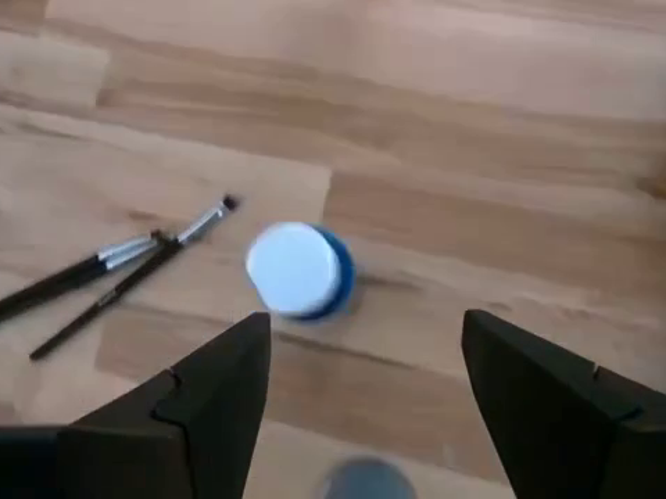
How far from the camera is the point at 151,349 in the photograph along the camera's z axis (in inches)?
9.45

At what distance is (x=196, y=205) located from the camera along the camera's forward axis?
9.69 inches

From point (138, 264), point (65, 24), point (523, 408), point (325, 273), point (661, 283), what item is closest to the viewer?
point (523, 408)

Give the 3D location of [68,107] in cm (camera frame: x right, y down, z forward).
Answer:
(-15.6, -8.4, 26.3)

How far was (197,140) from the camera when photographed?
250mm

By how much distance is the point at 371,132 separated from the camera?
23.8cm

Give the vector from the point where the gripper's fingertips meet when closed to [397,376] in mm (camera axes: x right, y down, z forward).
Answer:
(22, 44, 114)

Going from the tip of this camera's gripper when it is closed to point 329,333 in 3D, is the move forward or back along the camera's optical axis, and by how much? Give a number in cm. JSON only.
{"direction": "forward", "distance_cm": 12.0}

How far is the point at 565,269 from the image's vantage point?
21.9 centimetres

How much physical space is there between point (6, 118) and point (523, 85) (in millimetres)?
297

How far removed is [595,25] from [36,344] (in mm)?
346

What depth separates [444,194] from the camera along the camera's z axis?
230 millimetres

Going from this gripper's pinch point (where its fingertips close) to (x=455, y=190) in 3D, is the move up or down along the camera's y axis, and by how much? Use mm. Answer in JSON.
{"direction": "up", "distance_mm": 49}

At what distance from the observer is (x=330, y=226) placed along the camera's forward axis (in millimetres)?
235

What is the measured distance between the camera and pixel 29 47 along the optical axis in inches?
10.66

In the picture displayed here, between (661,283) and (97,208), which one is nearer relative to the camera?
(661,283)

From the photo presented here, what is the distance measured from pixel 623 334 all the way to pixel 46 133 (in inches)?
12.99

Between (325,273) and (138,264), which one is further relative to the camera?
(138,264)

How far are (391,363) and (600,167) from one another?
142mm

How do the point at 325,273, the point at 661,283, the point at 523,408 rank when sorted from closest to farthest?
the point at 523,408 < the point at 325,273 < the point at 661,283

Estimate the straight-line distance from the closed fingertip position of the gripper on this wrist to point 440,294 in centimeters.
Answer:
12.4

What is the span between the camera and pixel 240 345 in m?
0.08

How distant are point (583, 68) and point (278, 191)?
0.17m

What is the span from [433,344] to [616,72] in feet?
0.55

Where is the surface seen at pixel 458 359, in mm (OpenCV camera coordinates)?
(62, 54, 220)

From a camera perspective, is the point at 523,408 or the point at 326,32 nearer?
the point at 523,408

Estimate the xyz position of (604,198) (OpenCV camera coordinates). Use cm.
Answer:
(13.4, -2.5, 22.0)
